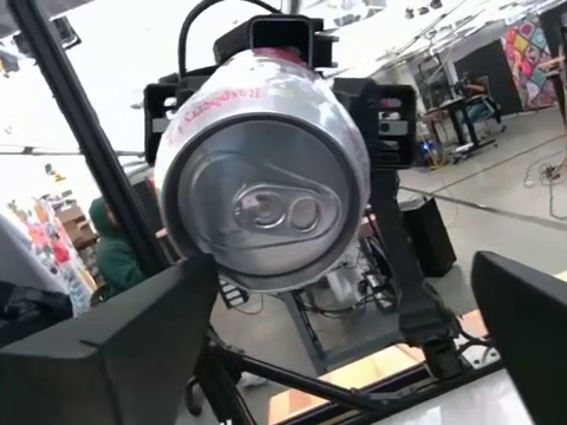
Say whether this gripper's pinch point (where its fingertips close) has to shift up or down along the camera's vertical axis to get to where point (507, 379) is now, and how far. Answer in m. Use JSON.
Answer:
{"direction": "down", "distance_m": 0.246}

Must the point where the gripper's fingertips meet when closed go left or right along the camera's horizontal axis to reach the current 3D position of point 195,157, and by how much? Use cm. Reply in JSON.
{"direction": "left", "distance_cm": 3.9}

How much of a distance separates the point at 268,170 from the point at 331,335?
8.064 ft

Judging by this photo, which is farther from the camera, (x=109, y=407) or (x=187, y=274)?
(x=187, y=274)

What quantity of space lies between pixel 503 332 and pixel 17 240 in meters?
3.54

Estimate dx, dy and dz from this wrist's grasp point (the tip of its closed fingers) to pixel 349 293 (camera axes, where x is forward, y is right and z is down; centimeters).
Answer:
(262.3, 45.7, 56.1)

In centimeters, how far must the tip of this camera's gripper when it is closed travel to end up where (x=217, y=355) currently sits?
57.1

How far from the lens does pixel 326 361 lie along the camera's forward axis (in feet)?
6.66

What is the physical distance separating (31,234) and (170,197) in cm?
383.6

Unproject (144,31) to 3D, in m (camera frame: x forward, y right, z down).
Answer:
(4.061, -1.437, -1.888)

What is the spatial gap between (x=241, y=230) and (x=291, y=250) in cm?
1.4

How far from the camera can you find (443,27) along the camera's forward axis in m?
4.78

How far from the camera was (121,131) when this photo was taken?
4.33 meters

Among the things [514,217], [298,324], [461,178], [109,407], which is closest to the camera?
[109,407]

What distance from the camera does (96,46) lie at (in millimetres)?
3997

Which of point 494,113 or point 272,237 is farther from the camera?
point 494,113

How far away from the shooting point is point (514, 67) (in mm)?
4701

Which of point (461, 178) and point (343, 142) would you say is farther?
point (461, 178)

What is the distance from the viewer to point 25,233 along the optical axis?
3.21 m

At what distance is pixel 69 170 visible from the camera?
440.6cm

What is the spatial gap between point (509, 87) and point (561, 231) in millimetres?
3035

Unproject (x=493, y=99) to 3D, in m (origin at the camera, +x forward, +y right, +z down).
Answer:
(4.920, 2.791, -1.501)

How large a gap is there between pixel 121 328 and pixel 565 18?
4.80 meters

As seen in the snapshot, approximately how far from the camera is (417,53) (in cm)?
487.6

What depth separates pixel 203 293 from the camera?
0.334 feet

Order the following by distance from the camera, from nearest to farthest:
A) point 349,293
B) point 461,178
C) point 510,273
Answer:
point 510,273 → point 349,293 → point 461,178

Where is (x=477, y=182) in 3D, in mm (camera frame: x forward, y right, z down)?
(4455, 2331, -361)
